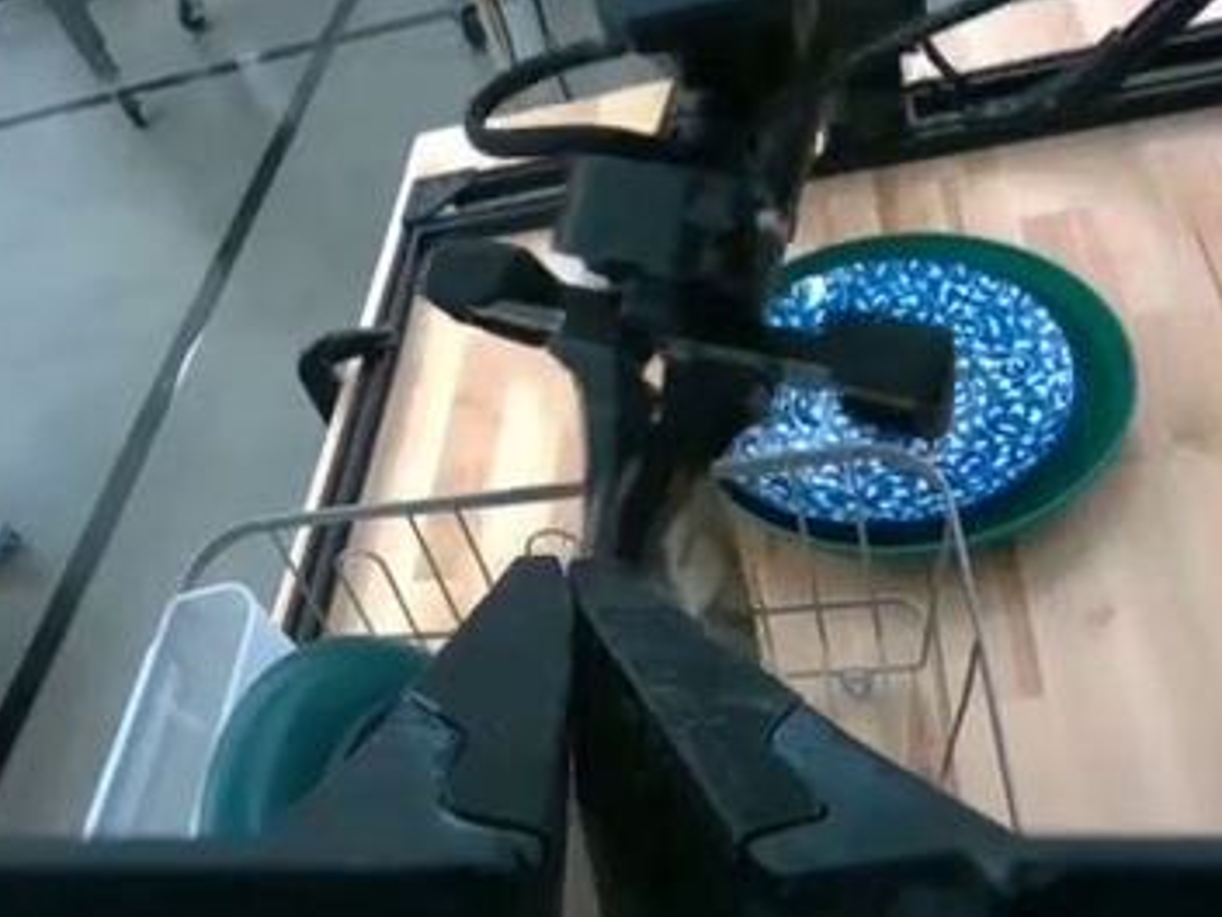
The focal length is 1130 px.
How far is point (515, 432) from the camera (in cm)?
77.2
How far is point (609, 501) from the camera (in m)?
0.39
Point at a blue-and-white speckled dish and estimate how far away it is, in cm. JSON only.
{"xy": [1015, 349], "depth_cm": 64.0}
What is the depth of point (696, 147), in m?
0.38
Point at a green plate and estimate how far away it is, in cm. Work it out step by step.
Location: (321, 696)
Opposite edges: (203, 811), (385, 640)
Apparent size = √((385 − 203)² + (811 − 640)²) = 250 px
Actual size ≈ 10.6 cm
Distance = focal length × actual size ÷ apparent size = 1130 × 10.6 ÷ 250 = 47.9 cm
